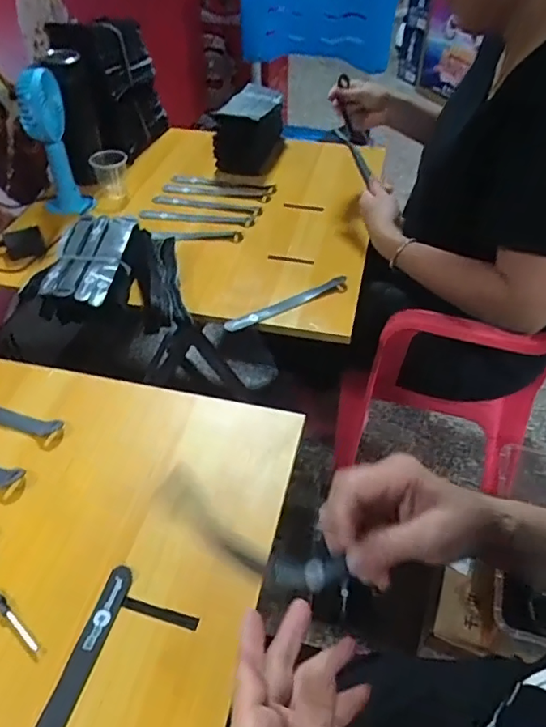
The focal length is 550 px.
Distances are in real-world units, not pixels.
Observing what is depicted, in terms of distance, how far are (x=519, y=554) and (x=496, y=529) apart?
0.102ft

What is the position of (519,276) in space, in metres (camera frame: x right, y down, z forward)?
(0.286, -0.101, 0.635)

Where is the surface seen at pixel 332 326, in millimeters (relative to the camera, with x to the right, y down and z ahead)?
(82, -51, 751)

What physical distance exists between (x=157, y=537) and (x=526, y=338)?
529 millimetres

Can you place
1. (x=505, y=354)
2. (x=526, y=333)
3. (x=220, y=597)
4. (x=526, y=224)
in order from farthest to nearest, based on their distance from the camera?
(x=526, y=224), (x=505, y=354), (x=526, y=333), (x=220, y=597)

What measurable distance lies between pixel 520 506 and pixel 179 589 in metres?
0.278

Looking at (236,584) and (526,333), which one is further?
(526,333)

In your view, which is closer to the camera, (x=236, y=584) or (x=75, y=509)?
(x=236, y=584)

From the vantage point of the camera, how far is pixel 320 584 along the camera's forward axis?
0.335 meters

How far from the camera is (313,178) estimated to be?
1.239 metres

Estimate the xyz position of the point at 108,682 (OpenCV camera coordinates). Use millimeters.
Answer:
(-122, 237, 408)

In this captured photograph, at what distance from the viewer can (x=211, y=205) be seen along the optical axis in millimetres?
1002

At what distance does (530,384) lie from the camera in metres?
0.876

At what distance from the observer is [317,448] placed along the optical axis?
1254 millimetres

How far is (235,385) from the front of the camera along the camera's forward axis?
118.6cm

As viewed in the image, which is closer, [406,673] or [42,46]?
[406,673]

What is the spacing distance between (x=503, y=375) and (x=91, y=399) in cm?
60.6

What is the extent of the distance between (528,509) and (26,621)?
396 millimetres

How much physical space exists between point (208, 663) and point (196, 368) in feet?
3.374

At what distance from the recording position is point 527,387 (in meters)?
0.881

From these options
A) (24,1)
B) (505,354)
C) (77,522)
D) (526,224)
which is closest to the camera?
(77,522)

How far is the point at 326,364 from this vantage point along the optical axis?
99.6cm

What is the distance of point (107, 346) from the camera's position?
1.249m
